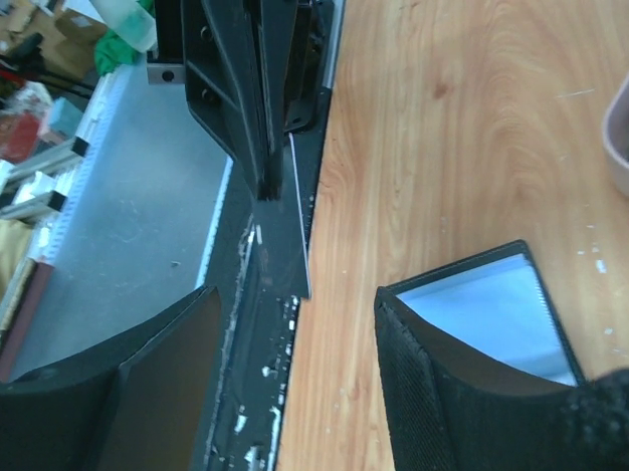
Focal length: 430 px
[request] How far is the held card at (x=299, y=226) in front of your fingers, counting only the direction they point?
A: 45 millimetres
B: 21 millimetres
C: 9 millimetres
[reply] A
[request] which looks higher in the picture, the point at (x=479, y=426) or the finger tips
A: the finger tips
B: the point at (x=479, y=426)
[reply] A
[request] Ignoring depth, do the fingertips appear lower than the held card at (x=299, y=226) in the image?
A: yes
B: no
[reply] A
